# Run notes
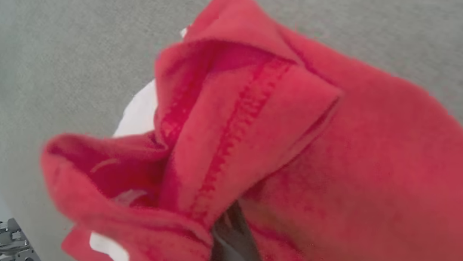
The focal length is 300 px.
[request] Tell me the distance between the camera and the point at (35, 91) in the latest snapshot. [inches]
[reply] 9.5
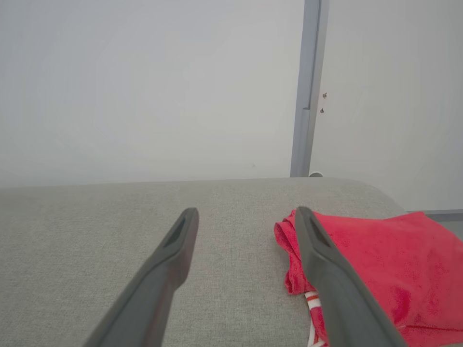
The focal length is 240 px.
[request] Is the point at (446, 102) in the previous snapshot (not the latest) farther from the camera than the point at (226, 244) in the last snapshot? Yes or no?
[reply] no
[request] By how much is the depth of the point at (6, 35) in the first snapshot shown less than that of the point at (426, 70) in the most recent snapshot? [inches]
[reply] 12.0
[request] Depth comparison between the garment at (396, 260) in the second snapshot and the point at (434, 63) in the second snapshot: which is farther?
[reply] point at (434, 63) in the second snapshot
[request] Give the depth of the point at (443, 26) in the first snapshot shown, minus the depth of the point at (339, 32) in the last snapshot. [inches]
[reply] -14.7
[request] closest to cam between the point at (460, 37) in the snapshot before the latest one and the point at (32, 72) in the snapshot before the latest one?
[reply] point at (460, 37) in the snapshot before the latest one
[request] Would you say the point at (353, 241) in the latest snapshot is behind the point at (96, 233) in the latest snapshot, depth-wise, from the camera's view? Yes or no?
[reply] no
